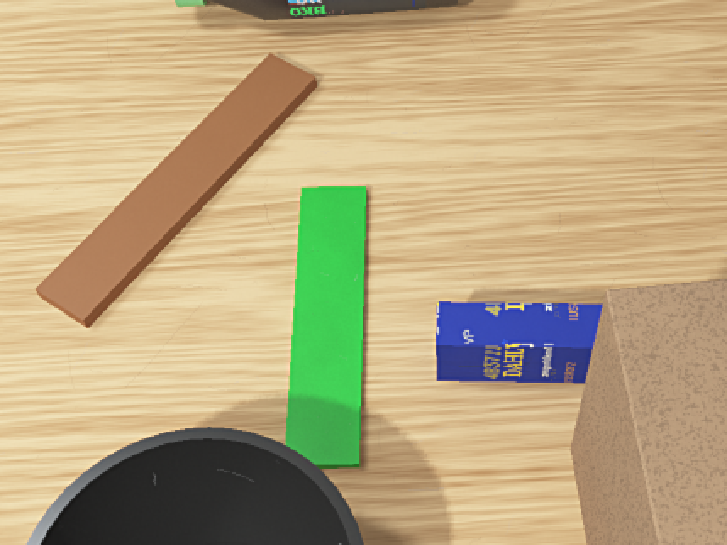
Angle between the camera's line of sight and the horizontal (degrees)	58 degrees
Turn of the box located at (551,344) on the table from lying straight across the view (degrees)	3 degrees
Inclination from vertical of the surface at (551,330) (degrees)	90 degrees
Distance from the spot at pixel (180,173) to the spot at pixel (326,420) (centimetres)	14.0 centimeters
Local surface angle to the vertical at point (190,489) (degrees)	26 degrees
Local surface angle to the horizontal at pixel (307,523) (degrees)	63 degrees
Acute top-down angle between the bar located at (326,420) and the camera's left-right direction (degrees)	89 degrees
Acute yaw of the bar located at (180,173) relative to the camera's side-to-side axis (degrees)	54 degrees
